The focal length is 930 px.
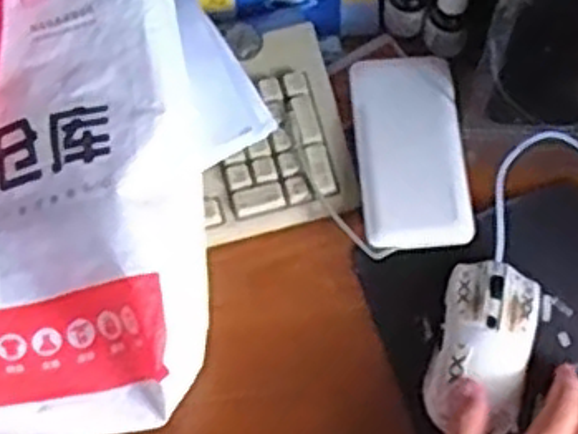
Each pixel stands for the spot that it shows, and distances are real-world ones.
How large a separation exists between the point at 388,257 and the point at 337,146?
0.093 metres

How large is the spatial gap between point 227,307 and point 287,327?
44mm

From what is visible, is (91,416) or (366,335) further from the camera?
(366,335)

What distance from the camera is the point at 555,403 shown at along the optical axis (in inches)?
22.33

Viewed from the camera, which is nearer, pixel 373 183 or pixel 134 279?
pixel 134 279

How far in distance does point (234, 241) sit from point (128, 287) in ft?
0.351

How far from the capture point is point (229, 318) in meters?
0.653

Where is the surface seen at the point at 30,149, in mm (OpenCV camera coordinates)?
(-169, -44, 610)

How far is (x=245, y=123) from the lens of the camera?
65.7cm

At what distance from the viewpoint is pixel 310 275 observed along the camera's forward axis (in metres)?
0.660

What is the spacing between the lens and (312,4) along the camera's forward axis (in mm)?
712

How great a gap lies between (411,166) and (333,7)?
0.153 meters

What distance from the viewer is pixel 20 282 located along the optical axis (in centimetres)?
59.9

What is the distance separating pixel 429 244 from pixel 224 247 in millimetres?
145

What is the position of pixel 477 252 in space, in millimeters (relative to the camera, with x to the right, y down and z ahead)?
(132, 25, 644)

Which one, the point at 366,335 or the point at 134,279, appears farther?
the point at 366,335

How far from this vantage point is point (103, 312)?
23.40 inches

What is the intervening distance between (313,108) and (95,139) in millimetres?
165

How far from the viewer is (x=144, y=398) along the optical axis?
57.7cm

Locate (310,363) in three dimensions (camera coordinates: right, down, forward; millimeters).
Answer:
(15, 102, 644)

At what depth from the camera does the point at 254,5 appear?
0.704 m
